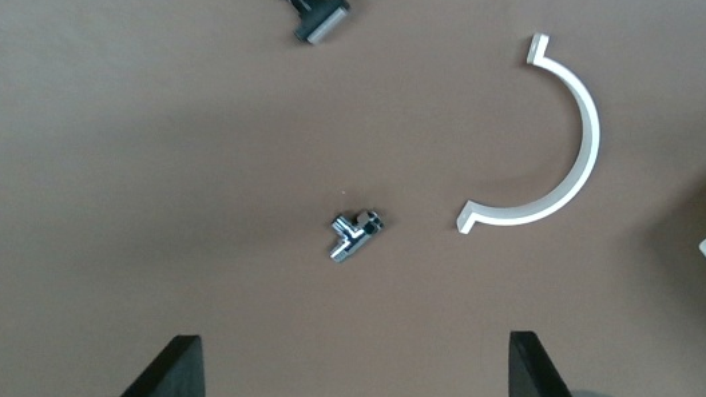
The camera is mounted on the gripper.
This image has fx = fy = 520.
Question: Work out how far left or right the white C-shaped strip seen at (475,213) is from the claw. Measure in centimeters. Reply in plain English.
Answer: In the left-right direction, the white C-shaped strip seen at (475,213) is displaced from the claw by 8.9 cm right.

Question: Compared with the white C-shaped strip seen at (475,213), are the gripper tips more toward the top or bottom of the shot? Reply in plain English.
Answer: The gripper tips are closer to the bottom edge than the white C-shaped strip seen at (475,213).

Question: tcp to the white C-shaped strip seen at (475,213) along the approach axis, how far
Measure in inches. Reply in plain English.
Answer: Along the tool axis, the white C-shaped strip seen at (475,213) sits beyond the tool tip by 12.8 in.

